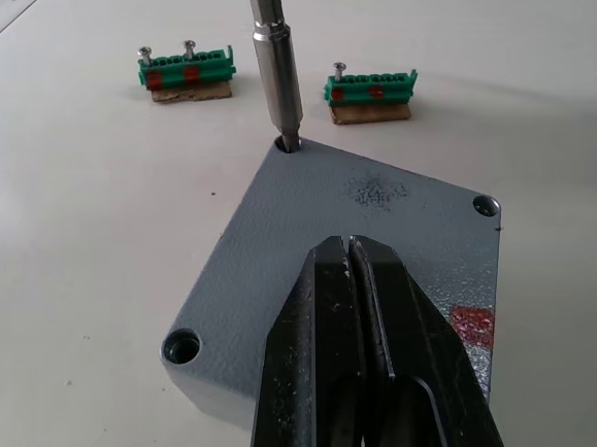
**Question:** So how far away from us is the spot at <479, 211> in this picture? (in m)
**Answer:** 0.122

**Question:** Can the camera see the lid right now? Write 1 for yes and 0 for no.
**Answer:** 1

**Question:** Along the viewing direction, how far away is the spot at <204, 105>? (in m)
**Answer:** 0.217

